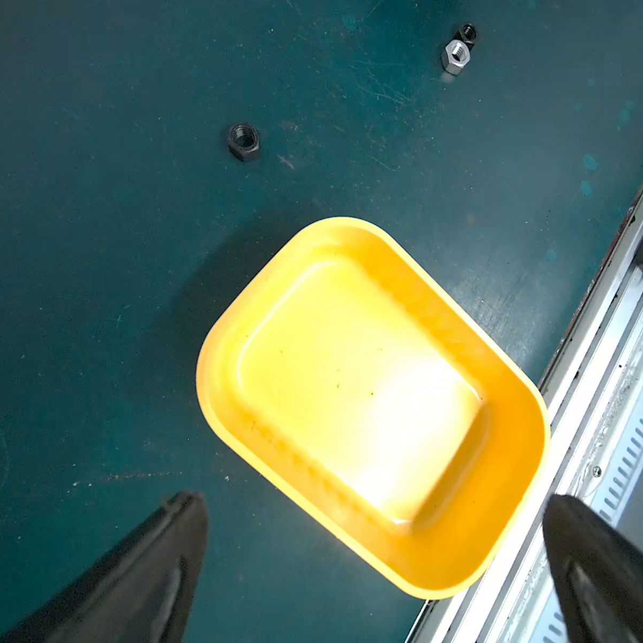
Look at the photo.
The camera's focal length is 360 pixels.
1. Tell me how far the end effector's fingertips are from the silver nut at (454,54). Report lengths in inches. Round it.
15 in.
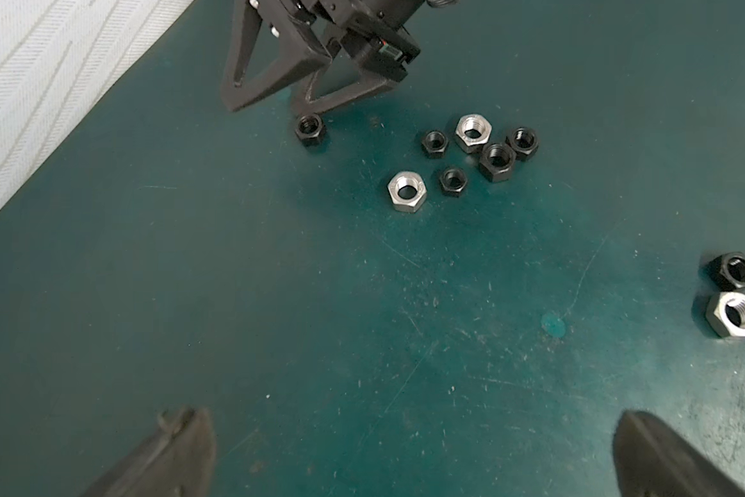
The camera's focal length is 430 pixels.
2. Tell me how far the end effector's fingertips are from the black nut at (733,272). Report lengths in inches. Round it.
10 in.
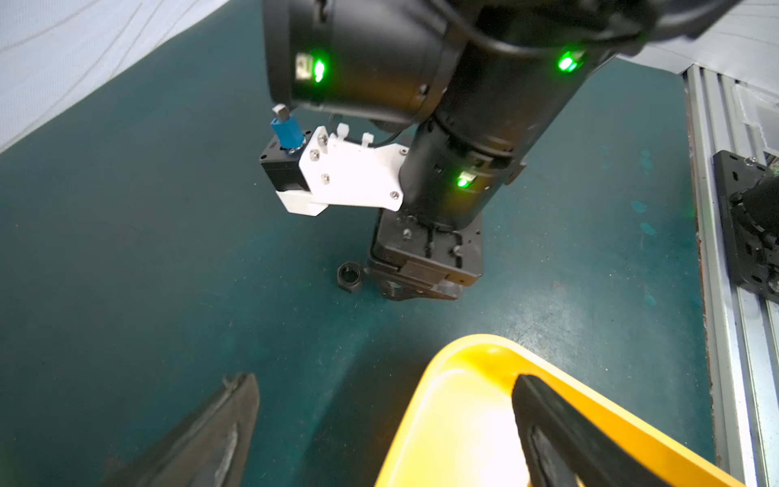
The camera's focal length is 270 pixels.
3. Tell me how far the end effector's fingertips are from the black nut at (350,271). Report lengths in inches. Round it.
6 in.
